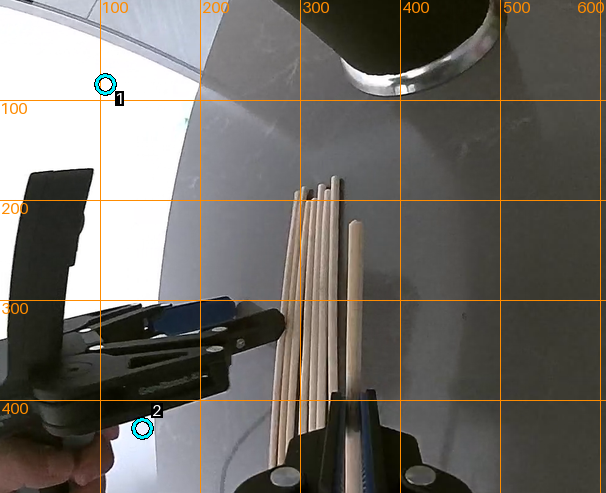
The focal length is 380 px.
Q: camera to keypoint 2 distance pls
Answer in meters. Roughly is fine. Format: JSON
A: {"answer_m": 1.3}
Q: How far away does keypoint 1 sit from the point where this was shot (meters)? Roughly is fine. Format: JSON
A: {"answer_m": 1.3}
